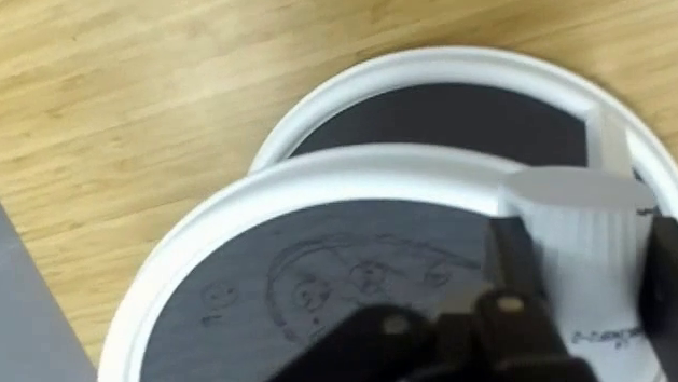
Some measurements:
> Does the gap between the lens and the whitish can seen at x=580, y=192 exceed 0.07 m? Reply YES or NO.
YES
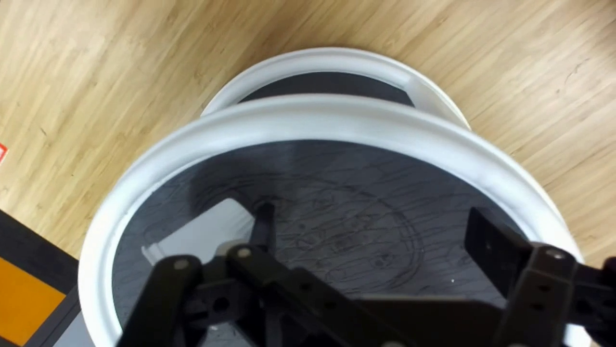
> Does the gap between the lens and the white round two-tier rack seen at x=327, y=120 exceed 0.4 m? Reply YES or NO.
NO
